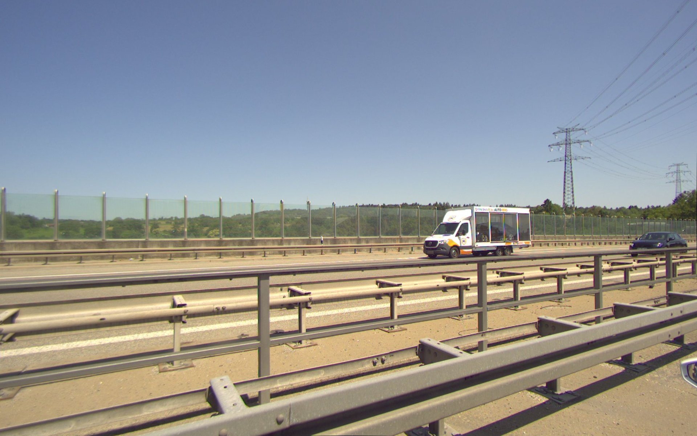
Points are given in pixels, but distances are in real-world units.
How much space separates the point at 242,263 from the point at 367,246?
12.6m

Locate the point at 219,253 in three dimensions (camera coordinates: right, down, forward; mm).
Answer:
(-8010, 1918, 21688)

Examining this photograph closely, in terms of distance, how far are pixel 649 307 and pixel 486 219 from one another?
1655 cm

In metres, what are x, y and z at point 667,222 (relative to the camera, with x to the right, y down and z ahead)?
(50.24, 0.32, 56.82)

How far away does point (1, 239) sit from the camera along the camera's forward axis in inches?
674

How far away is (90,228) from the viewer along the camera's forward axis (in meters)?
18.8

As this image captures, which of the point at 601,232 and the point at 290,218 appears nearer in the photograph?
the point at 601,232

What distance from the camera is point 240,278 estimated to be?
11.1 m

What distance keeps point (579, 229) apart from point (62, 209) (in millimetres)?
49490

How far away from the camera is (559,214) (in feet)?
137

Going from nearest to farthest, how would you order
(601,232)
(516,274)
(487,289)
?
(516,274) < (487,289) < (601,232)

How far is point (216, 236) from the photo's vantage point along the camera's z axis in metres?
22.1

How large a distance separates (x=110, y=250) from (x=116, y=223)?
184cm

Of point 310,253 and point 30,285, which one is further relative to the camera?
point 310,253

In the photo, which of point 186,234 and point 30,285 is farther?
point 186,234

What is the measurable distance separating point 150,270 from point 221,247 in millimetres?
7109

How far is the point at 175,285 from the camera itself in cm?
995

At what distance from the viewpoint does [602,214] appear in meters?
46.8

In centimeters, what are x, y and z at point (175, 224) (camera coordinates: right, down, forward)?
(-1038, 24, 2111)

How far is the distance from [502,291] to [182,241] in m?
18.6

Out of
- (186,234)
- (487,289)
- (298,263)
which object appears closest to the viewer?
(487,289)

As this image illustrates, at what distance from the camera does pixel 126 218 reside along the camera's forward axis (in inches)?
778

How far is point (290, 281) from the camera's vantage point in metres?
10.3
